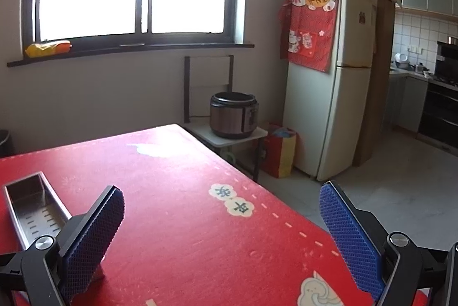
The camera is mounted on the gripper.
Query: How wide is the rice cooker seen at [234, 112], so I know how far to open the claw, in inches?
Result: about 10.3 in
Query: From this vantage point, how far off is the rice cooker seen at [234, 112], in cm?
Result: about 137.9 cm
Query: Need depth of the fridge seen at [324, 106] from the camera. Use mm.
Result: about 1654 mm
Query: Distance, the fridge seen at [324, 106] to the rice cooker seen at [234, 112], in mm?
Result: about 694 mm
